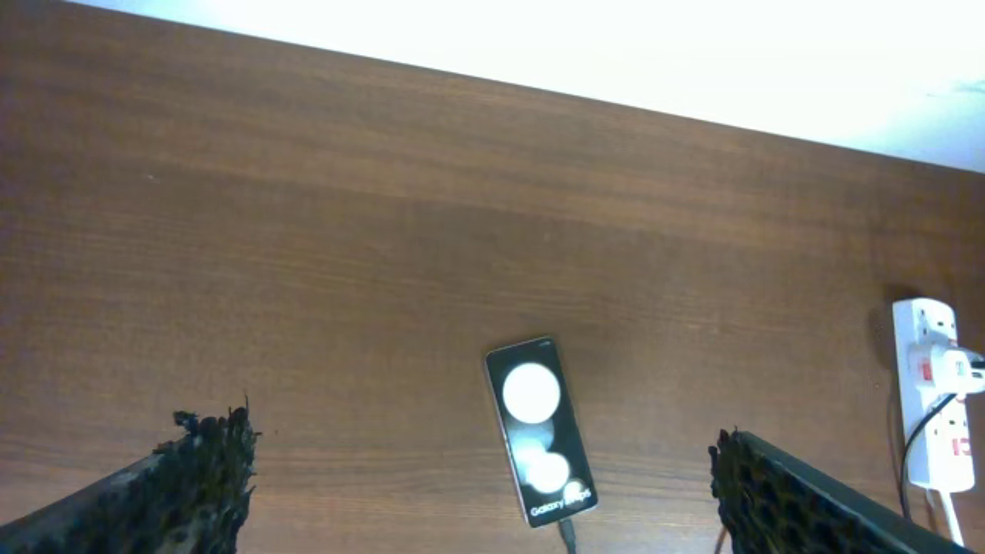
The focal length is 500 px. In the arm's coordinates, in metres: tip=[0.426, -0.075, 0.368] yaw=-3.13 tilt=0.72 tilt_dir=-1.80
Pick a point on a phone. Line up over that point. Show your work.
Phone: at (545, 448)
Where the gripper would land: (408, 411)
Error right in the picture ≈ 0.128 m
Error up in the picture ≈ -0.032 m
Picture right, in the arm's axes = (cos(yaw), sin(yaw)) = (cos(-3.13), sin(-3.13)) = (-1.000, -0.012)
Picture up, in the arm's axes = (-sin(yaw), cos(yaw)) = (0.012, -1.000)
Move = error right × picture right + error up × picture up = 0.128 × (-1.000, -0.012) + (-0.032) × (0.012, -1.000) = (-0.128, 0.030) m
New position = tip + move = (0.426, -0.075) + (-0.128, 0.030) = (0.298, -0.045) m
Length of the move = √((-0.128)² + 0.030²) = 0.131 m
Lined up to begin with (within 0.02 m)? 0.131 ≥ 0.02, so no
